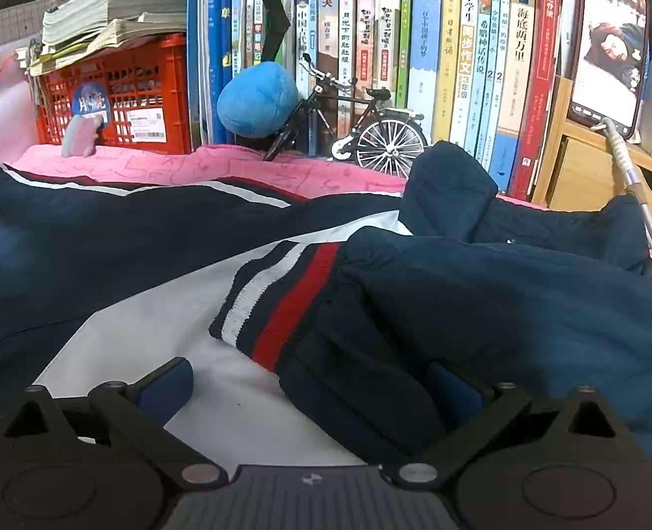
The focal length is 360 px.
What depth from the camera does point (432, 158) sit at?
0.811ft

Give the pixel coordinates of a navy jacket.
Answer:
[105, 244]

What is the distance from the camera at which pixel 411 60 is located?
0.324 m

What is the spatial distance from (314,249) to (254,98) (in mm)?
185

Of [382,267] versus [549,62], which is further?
[549,62]

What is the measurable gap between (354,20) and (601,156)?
10.02 inches

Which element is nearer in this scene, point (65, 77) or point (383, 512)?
point (383, 512)

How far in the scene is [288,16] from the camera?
0.311 metres

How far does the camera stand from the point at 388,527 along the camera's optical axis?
0.043 m

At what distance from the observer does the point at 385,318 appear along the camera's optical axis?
0.156m

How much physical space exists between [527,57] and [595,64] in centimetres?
7.0

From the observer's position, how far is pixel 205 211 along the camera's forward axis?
0.760 ft

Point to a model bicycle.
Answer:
[352, 130]

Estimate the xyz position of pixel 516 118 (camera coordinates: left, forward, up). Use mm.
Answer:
(-177, 296, 137)

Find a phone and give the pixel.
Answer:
(609, 45)

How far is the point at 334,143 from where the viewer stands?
35.0 cm

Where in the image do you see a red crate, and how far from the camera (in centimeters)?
[124, 90], 37.4 centimeters

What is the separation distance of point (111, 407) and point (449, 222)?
0.197 m

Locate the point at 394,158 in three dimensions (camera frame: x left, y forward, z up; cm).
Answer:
(-6.2, 32.3, 9.5)

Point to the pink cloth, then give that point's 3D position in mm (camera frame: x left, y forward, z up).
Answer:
(204,166), at (120, 350, 99)

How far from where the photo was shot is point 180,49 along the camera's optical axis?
0.327m

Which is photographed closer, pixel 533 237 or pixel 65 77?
pixel 533 237

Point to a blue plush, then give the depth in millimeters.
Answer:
(258, 98), 301 millimeters
